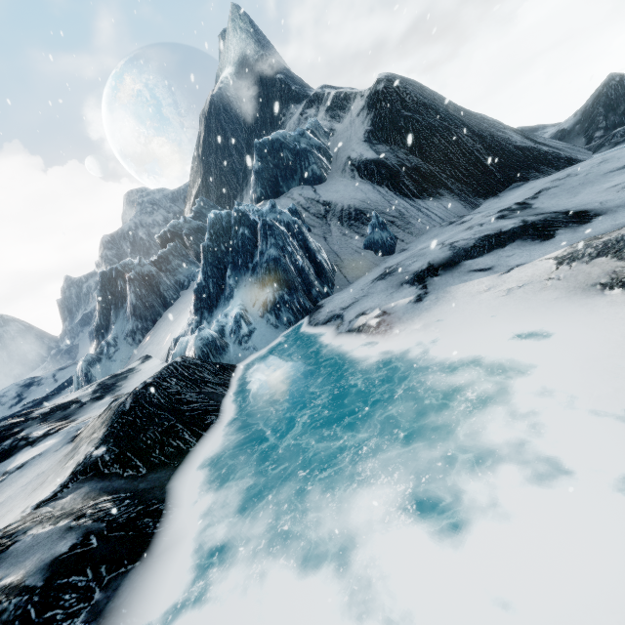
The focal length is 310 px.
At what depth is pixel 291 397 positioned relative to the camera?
6887 millimetres

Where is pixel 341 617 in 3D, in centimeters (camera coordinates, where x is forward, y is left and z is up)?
(258, -24, -252)

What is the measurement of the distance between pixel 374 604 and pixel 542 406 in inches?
104

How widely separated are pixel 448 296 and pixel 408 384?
3.06 metres

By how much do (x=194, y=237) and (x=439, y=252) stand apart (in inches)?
988

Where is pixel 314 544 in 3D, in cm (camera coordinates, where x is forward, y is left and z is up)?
(331, -3, -246)

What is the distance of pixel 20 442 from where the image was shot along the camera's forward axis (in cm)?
1056

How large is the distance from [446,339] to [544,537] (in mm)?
3539

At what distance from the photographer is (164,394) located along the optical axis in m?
7.44

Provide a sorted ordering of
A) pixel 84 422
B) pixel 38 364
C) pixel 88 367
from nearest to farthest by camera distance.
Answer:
pixel 84 422 < pixel 88 367 < pixel 38 364

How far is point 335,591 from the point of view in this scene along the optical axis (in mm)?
2791

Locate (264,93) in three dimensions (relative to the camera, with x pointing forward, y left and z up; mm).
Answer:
(35062, 5424, 24599)

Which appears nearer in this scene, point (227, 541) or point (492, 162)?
point (227, 541)

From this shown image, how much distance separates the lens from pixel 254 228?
15.7 metres

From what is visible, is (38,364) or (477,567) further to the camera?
(38,364)

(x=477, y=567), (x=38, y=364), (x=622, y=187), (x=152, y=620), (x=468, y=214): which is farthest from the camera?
(x=38, y=364)

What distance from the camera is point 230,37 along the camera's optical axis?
4138cm

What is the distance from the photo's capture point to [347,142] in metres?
21.7

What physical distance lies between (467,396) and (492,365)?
70 cm

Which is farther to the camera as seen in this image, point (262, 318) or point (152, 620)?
point (262, 318)

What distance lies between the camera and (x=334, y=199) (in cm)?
1812

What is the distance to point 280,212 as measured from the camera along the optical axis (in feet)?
53.0

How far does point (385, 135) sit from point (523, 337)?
19.3 meters
